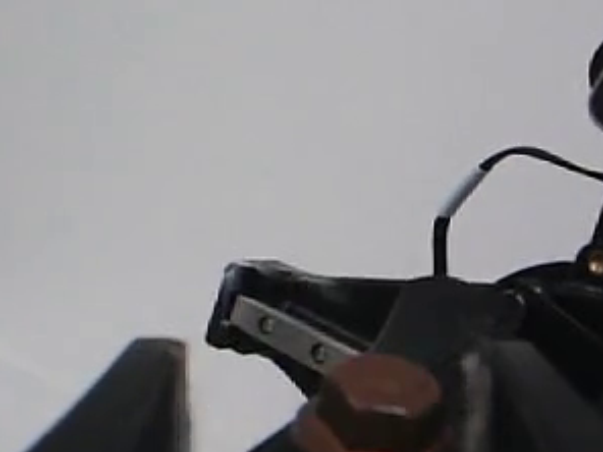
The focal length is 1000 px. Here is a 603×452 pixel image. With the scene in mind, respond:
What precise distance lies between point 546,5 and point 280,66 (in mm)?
172

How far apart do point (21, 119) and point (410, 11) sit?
29.0 centimetres

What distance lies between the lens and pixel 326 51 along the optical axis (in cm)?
62.7

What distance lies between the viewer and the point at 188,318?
2.325ft

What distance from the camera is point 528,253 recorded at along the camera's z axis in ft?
2.137

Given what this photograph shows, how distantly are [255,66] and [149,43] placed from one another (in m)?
0.077

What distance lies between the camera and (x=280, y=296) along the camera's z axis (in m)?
0.220

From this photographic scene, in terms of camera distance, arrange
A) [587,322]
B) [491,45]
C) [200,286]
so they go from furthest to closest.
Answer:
[200,286]
[491,45]
[587,322]

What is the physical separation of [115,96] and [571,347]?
1.775 feet

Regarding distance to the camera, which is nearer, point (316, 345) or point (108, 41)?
point (316, 345)

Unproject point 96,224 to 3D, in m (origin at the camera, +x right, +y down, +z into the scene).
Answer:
(-0.144, -0.001, 0.713)

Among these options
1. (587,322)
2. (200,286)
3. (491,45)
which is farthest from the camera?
(200,286)

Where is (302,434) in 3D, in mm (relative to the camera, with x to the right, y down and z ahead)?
(0, 24, 120)

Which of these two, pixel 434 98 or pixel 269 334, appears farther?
pixel 434 98

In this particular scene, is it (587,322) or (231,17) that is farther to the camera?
(231,17)

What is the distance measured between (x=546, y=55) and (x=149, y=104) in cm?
26.5

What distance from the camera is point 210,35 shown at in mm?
650

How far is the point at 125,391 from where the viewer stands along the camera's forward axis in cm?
10.2

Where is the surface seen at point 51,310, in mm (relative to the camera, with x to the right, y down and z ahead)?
(-181, 61, 743)

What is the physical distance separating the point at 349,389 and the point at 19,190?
25.28 inches

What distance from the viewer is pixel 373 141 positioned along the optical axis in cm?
63.3

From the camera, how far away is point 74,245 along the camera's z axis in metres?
0.723

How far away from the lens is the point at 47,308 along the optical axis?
74.3cm
